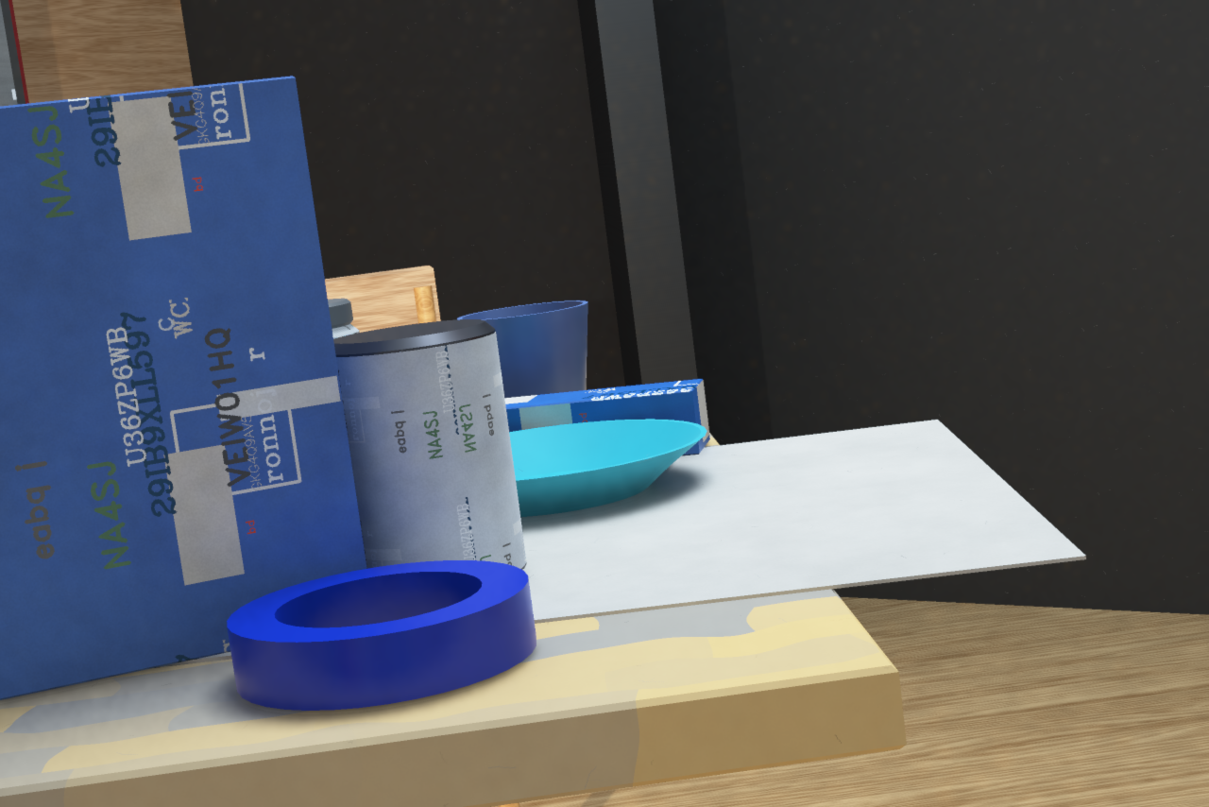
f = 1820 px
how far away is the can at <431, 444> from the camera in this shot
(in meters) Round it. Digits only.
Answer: 0.7
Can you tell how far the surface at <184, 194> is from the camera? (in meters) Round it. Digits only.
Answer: 0.7
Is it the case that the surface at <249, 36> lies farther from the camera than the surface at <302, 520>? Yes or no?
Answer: Yes.
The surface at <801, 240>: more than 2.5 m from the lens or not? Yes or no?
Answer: Yes.
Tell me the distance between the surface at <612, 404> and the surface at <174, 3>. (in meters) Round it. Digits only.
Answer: 3.9
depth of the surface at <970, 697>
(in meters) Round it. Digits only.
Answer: 3.1
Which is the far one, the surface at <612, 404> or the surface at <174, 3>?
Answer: surface at <174, 3>
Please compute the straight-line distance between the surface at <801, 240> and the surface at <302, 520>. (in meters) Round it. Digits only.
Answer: 3.1
